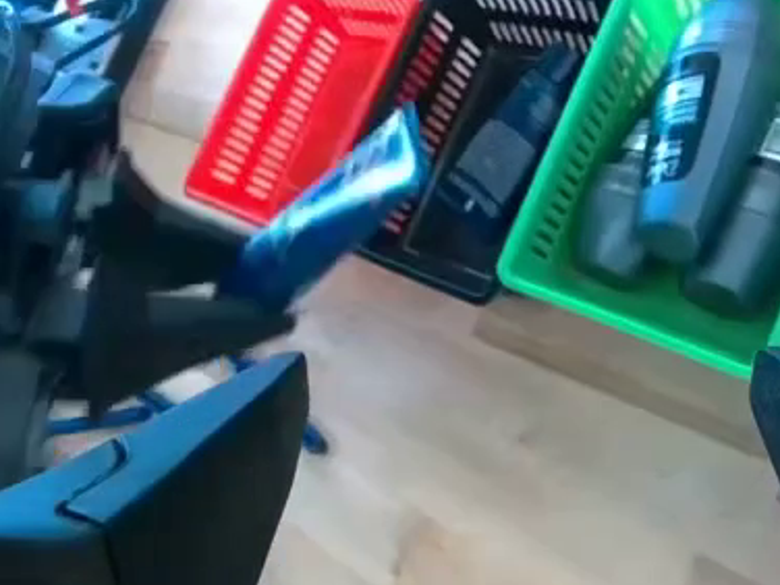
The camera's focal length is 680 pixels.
<question>Say how the jaws should travel, in their own frame, to arrive at the black basket @ (496, 15). Reply in plain English.</question>
<answer>The hand-frame displacement from the fingertips to the black basket @ (496, 15) is 4 millimetres to the left, 60 millimetres up and 294 millimetres forward.</answer>
<question>How far do the fingertips need to slide left or right to match up with the red basket @ (326, 40)? Reply in plain English.</question>
<answer>The off-center distance of the red basket @ (326, 40) from the gripper centerline is 113 millimetres to the left.</answer>
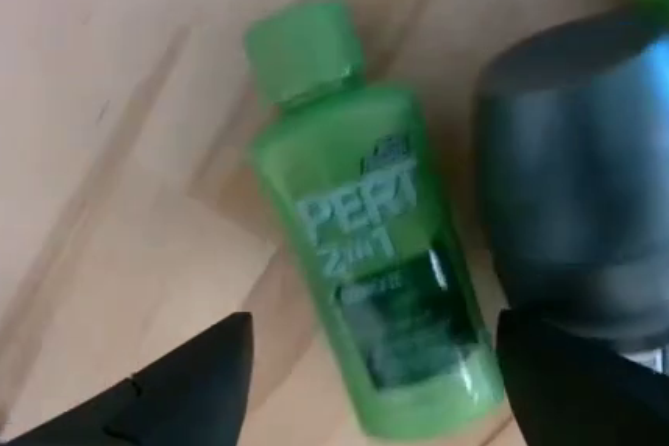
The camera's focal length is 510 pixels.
<question>Say how the jaws should travel, in their own frame, to arrive at the green bottle @ (343, 155). Reply in plain English.</question>
<answer>The hand-frame displacement from the fingertips to the green bottle @ (343, 155) is 10 millimetres to the left, 40 millimetres up and 2 millimetres forward.</answer>
